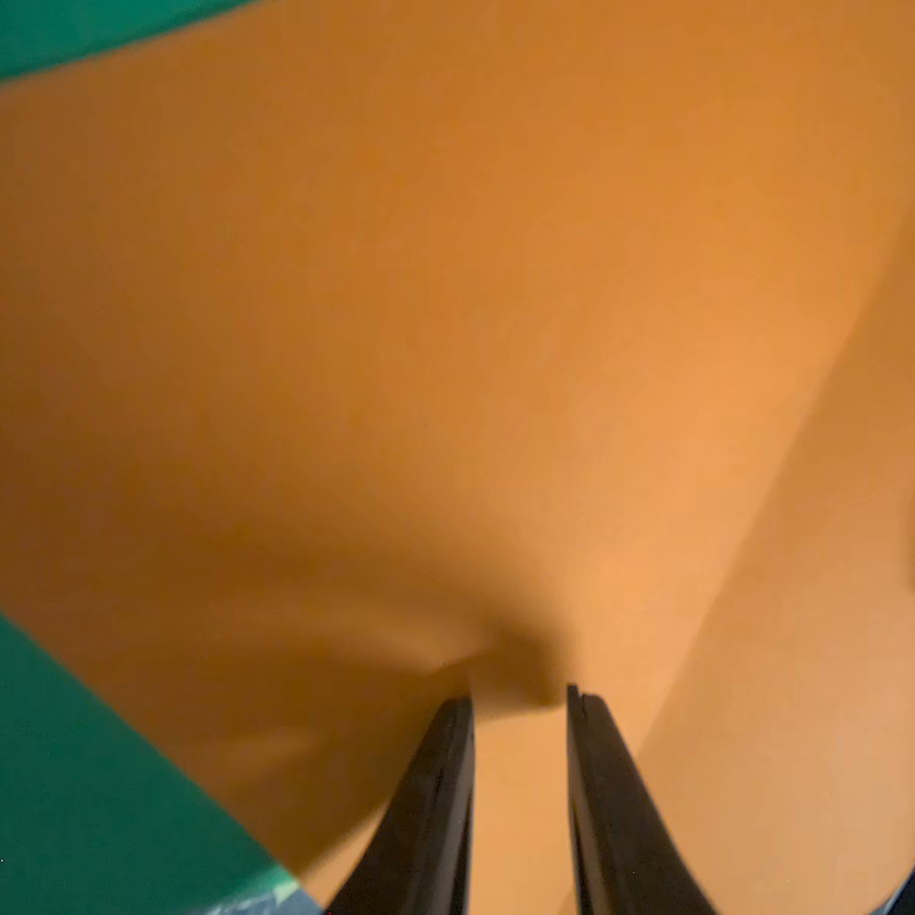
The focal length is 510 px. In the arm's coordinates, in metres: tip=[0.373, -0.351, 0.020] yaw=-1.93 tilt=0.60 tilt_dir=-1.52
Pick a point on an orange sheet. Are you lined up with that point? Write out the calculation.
Orange sheet: pixel (383, 354)
Going straight down, the gripper lands at: (502, 722)
Offset right in the picture ≈ -0.019 m
Offset up in the picture ≈ 0.067 m
Picture right, in the arm's axes = (cos(yaw), sin(yaw)) = (cos(-1.93), sin(-1.93)) = (-0.352, -0.936)
Picture up, in the arm's axes = (-sin(yaw), cos(yaw)) = (0.936, -0.352)
Move = offset right × picture right + offset up × picture up = -0.019 × (-0.352, -0.936) + 0.067 × (0.936, -0.352) = (0.069, -0.006) m
Target = tip + move = (0.373, -0.351) + (0.069, -0.006) = (0.442, -0.357) m
Distance to move = √(0.069² + (-0.006)²) = 0.069 m
Lined up (within 0.02 m)? 0.069 ≥ 0.02, so no
